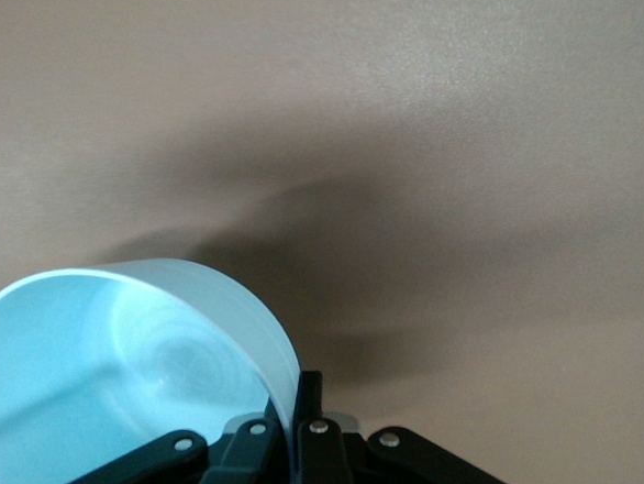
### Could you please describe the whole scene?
A black gripper at the bottom of the view is holding the rim of a light blue, round, open container, which is partly cut off at the left. Behind it is a plain beige-grey surface with soft, dark shadows falling across it. Nothing else is clearly in view.

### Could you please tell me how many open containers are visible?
There is one open container visible.

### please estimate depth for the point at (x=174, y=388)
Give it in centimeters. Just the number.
18.7

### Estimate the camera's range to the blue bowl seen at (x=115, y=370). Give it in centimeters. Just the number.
18.6

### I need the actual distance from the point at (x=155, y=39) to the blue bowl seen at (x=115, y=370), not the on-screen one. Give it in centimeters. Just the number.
14.1

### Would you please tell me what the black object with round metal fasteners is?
It is a gripper, with its black fingers reaching in from the bottom edge.

